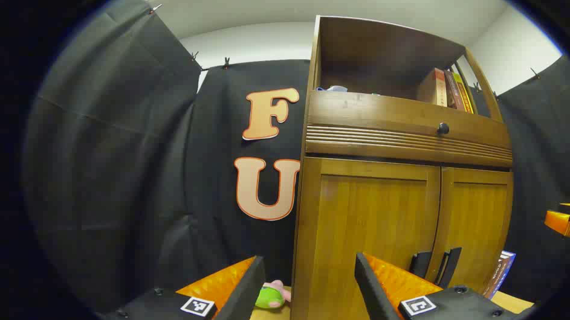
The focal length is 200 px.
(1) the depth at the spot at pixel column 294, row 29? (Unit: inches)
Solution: 49.6 inches
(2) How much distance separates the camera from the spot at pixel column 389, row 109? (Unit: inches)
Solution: 13.2 inches
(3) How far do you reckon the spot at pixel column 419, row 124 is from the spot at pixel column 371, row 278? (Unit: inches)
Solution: 13.9 inches
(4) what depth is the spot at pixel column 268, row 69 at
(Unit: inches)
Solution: 41.9 inches
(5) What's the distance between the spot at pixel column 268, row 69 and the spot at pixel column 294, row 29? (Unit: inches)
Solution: 25.8 inches
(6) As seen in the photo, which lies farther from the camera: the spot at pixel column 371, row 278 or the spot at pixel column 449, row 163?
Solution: The spot at pixel column 449, row 163
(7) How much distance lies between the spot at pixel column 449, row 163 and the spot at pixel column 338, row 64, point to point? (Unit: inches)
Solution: 29.6 inches
